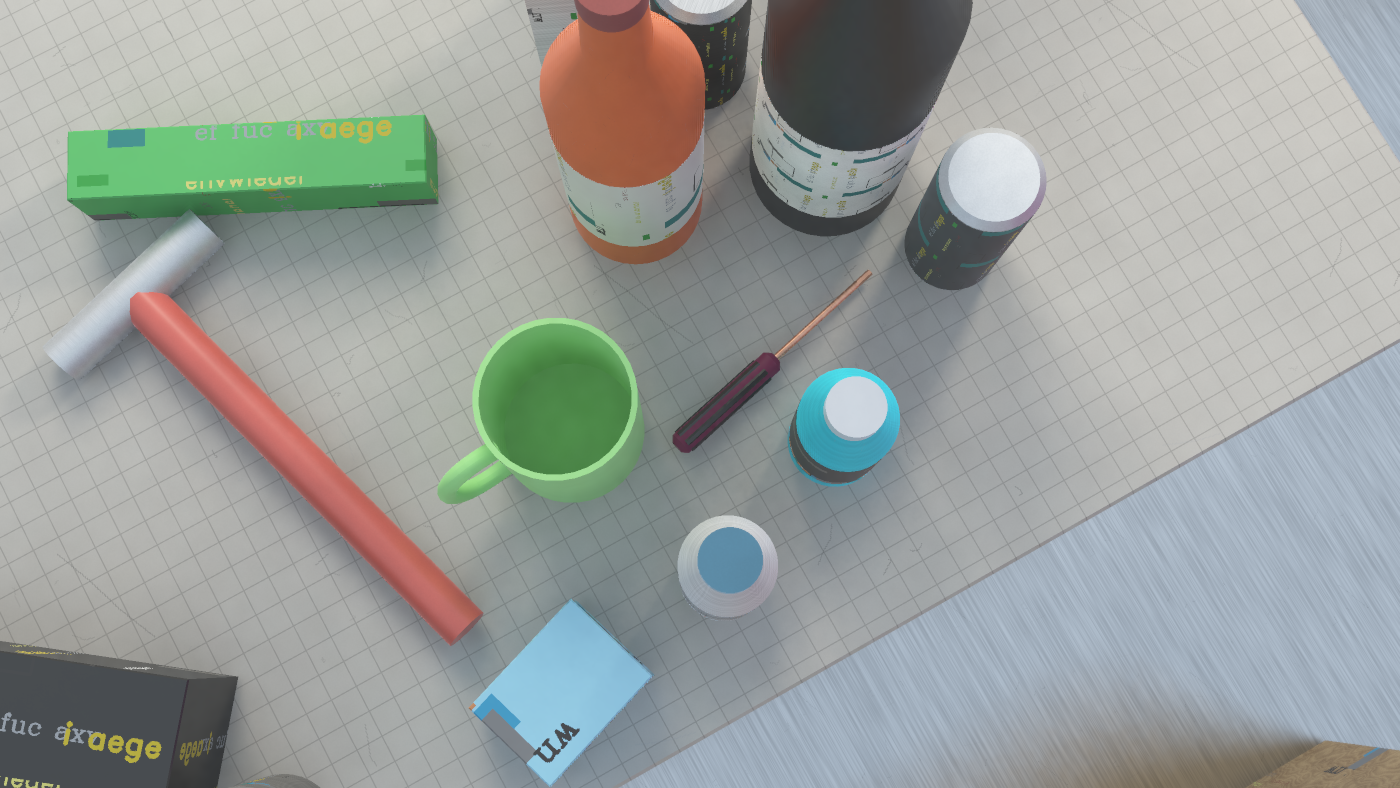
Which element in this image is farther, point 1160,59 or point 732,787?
point 732,787

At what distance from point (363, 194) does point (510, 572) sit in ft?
0.74

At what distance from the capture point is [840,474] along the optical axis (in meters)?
0.82

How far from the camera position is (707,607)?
0.76m

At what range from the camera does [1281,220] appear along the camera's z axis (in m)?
0.91

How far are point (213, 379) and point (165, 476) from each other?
65mm

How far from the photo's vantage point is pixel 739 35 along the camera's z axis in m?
0.82

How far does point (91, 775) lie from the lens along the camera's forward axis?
768mm

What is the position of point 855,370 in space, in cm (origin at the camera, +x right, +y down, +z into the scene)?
(7.9, -1.2, 80.1)

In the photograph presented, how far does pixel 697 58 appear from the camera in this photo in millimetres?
720

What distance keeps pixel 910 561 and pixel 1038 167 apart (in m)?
0.23

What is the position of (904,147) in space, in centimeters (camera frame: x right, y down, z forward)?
(10.0, -12.1, 77.4)

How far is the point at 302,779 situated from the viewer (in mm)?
840

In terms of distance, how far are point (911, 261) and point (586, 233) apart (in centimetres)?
18.3

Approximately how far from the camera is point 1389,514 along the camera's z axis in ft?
5.22

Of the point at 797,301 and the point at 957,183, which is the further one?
the point at 797,301

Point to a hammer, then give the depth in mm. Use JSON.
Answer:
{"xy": [252, 414], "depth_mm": 859}

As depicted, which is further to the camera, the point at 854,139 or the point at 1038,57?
the point at 1038,57

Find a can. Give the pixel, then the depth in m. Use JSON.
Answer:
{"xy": [974, 207], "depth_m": 0.768}
